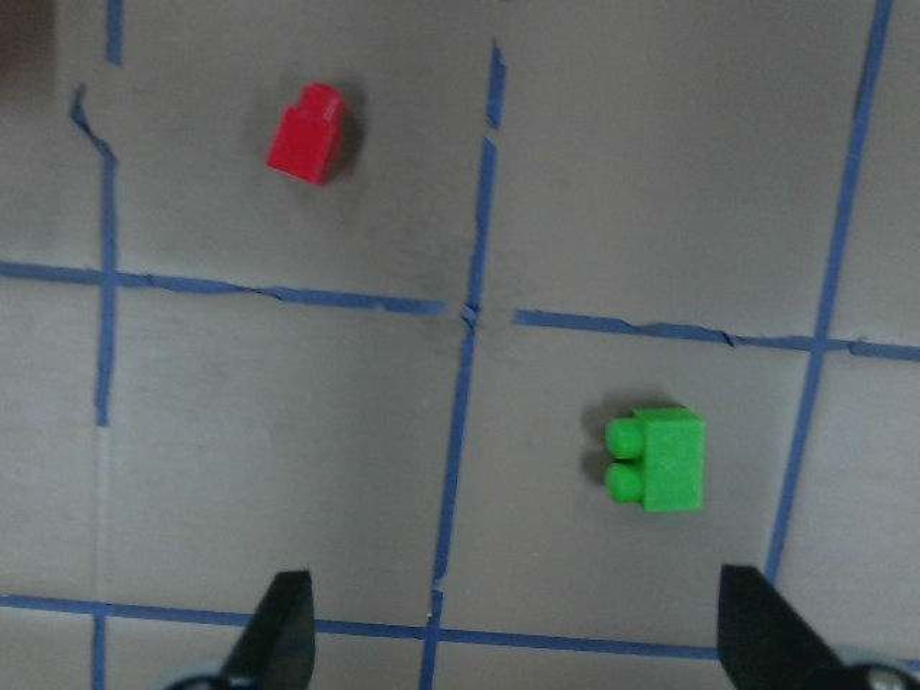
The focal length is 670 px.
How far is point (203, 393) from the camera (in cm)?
45.2
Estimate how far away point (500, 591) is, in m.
0.482
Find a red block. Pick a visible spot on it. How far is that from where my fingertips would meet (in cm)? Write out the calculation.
Where the fingertips would meet: at (512, 585), depth ~ 16.0 cm
Red block: at (305, 147), depth ~ 39.5 cm
Ahead = object depth - fingertip depth = 39.5 - 16.0 = 23.5 cm
Right of the fingertips ~ -10.5 cm
Down from the fingertips ~ -17.4 cm
Straight-line distance = sqrt(ahead**2 + right**2 + down**2) = sqrt(23.5**2 + (-10.5)**2 + (-17.4)**2) = 31.1 cm
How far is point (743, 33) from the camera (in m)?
0.419
